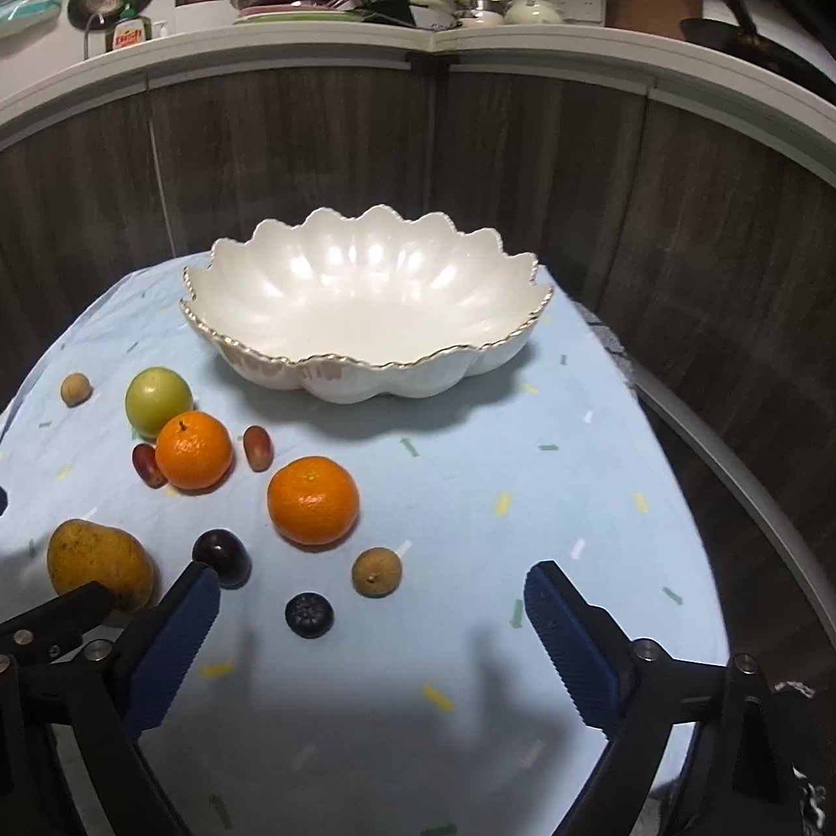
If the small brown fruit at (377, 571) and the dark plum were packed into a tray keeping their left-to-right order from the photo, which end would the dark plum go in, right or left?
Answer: left
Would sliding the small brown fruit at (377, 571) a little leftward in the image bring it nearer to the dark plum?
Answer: yes
